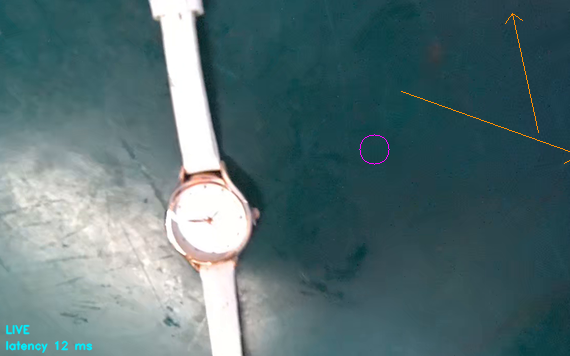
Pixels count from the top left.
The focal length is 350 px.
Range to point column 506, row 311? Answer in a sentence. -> It's roughly 15.0 centimeters from the lens.
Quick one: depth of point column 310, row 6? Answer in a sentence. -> I'd say 12.1 centimeters.
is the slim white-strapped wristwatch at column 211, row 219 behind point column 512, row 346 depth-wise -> no
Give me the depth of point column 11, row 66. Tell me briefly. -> 11.1 centimeters from the camera.
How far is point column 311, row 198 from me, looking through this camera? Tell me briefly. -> About 13.1 centimeters.
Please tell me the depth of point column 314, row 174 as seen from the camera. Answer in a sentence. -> Its depth is about 13.0 centimeters.
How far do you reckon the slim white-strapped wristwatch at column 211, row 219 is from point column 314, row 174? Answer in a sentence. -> It's about 4.1 centimeters.
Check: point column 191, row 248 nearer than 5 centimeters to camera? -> no
